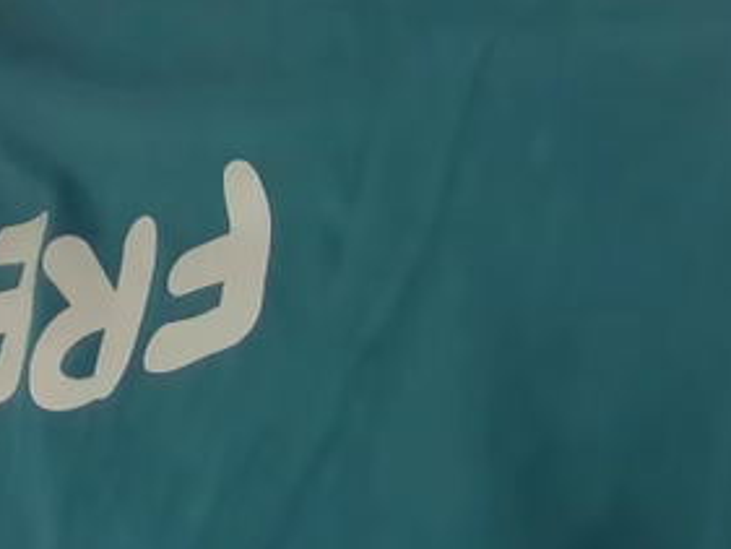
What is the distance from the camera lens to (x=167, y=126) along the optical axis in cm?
39.0

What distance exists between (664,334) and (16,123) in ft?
0.75

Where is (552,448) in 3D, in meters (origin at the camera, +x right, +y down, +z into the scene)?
(0.032, 0.029, 0.266)

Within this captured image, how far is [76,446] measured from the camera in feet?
1.15

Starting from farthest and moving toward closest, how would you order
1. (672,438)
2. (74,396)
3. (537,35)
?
(74,396) > (537,35) > (672,438)

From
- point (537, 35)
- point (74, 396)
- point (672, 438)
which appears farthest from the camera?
point (74, 396)

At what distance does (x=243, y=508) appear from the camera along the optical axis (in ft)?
1.01

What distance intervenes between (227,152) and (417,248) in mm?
77

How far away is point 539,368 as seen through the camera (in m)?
0.28

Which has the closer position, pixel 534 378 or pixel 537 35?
pixel 534 378

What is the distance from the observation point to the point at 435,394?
11.36 inches

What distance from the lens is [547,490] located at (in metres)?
0.26

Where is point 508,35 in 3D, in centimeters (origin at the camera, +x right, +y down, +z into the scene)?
(2.9, -4.8, 32.1)

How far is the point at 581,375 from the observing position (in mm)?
269

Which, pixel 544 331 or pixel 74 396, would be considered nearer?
pixel 544 331

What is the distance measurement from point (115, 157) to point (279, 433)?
114mm

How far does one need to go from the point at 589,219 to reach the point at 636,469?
0.05 metres

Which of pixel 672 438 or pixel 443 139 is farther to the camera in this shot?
pixel 443 139

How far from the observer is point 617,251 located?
0.28m

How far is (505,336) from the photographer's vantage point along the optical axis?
11.19 inches

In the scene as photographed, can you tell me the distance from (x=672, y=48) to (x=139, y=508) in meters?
0.14

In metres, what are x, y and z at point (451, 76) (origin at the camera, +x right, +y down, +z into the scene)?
(0.017, -0.040, 0.324)

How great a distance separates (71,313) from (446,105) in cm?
11.3
